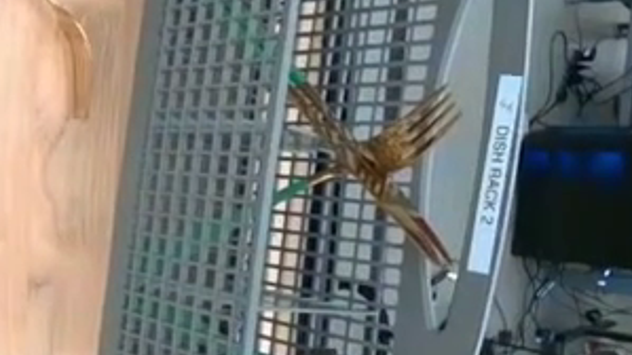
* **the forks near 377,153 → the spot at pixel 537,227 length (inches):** 83
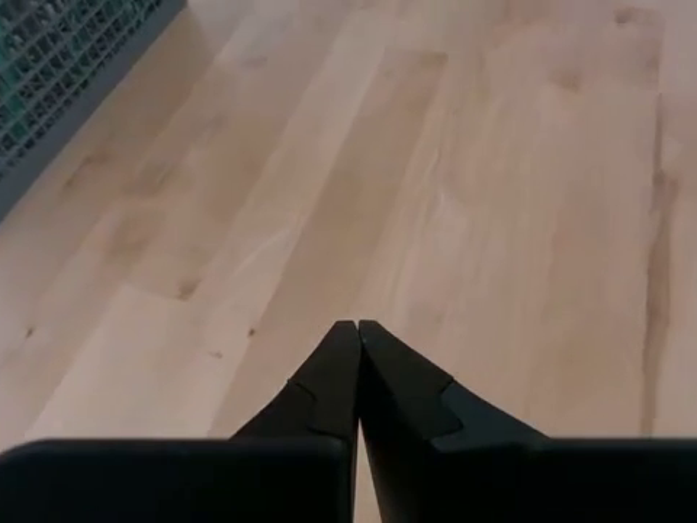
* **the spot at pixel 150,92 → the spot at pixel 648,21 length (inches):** 15
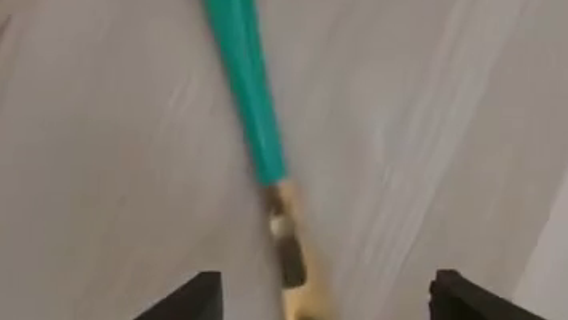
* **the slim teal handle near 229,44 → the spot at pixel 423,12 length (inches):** 3
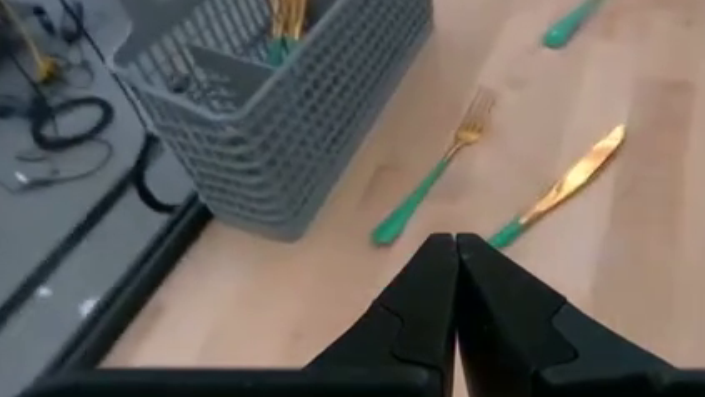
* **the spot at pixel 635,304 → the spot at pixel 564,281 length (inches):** 2
